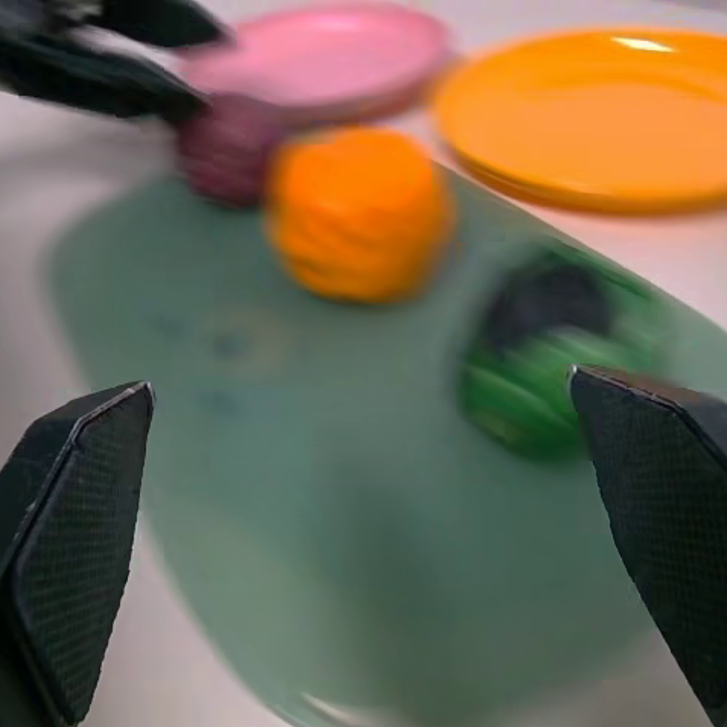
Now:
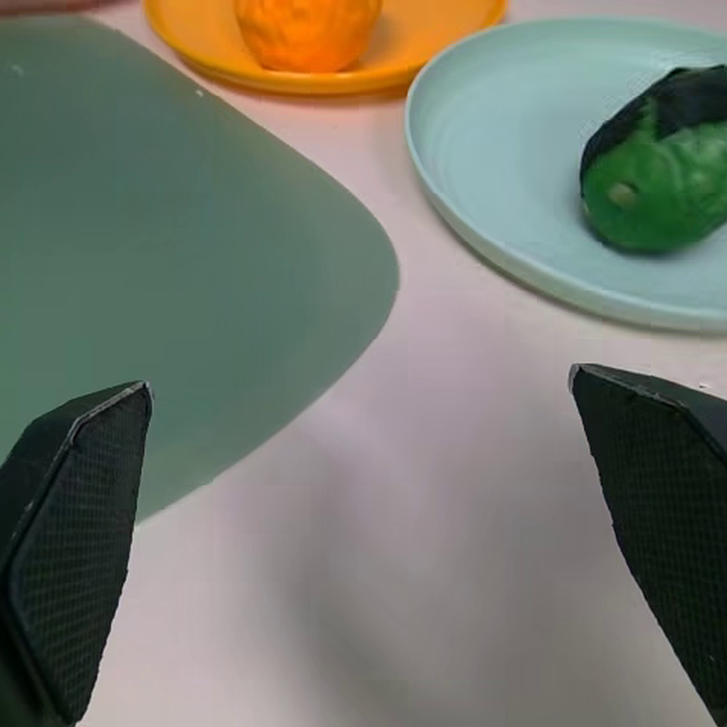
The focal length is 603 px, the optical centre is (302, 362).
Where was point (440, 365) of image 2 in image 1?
out of view
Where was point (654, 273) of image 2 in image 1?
out of view
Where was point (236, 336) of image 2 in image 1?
hidden
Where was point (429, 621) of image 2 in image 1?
out of view
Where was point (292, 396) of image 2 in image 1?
hidden
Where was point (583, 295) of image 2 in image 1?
out of view
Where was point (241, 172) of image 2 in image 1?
hidden
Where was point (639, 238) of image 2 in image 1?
out of view
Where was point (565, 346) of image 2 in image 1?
out of view
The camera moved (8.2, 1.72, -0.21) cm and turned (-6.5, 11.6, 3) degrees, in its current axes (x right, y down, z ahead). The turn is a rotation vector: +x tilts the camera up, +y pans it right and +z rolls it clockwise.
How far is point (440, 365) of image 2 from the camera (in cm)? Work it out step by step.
Match in image 1: out of view, so can't triangulate
Depth by eye ≈ 19.3 cm
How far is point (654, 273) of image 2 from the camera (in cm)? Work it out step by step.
Match in image 1: out of view, so can't triangulate
Depth by eye ≈ 20.8 cm
